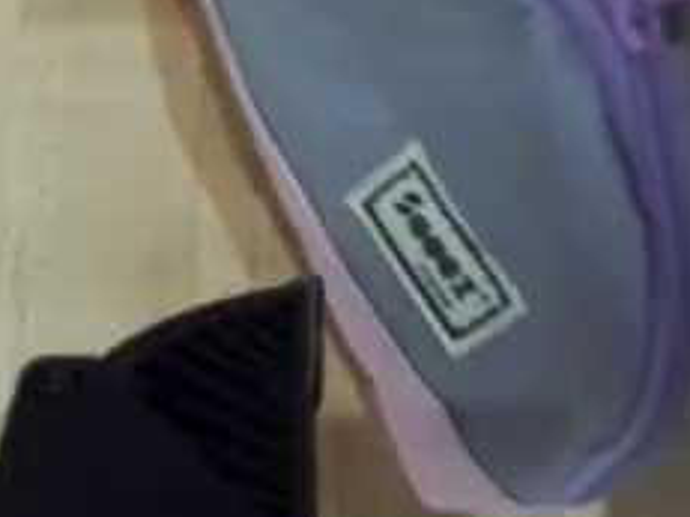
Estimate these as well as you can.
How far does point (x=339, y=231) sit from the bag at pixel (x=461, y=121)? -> 41 millimeters
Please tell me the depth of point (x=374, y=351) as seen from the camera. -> 245 millimeters
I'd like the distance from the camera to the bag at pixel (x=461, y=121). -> 207 millimeters
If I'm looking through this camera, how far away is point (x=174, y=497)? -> 137 millimeters
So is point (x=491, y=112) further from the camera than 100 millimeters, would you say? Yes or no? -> yes
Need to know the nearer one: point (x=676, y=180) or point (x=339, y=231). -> point (x=676, y=180)
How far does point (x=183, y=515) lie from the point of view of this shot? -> 135 millimeters
